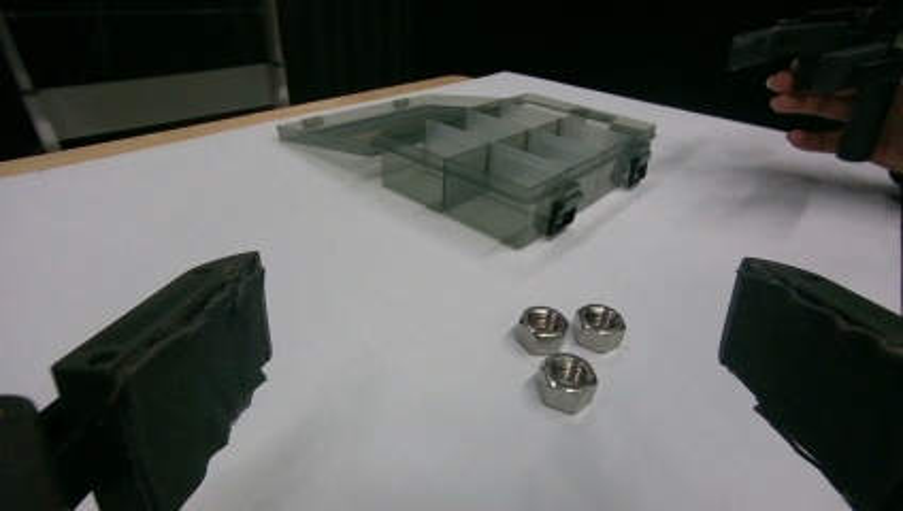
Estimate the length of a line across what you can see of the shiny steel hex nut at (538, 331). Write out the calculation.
Physical size ≈ 2.2 cm
Opposite edges: (516, 331), (565, 331)
Size in pixels = 565 - 516 = 49 px
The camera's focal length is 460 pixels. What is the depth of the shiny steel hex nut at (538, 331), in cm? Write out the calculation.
Distance from the camera = focal length * physical size / size in pixels = 460 * 2.2 / 49 = 20.7 cm
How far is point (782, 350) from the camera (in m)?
0.07
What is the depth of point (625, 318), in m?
0.23
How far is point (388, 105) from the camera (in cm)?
50.8
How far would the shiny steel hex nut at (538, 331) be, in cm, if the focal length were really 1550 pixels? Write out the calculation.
Distance from the camera = focal length * physical size / size in pixels = 1550 * 2.2 / 49 = 69.6 cm
